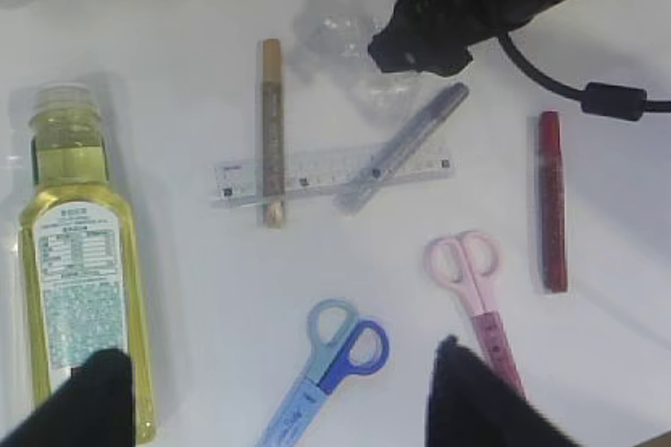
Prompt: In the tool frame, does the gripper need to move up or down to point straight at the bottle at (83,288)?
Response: down

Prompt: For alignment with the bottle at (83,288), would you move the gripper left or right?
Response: left

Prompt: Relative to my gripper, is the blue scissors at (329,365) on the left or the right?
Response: right

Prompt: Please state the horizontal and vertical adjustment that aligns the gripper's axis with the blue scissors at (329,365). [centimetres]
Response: 3.3 centimetres right and 19.7 centimetres down

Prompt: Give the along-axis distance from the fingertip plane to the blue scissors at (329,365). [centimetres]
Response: 30.9 centimetres

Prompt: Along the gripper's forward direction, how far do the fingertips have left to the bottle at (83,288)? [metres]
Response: 0.259 metres

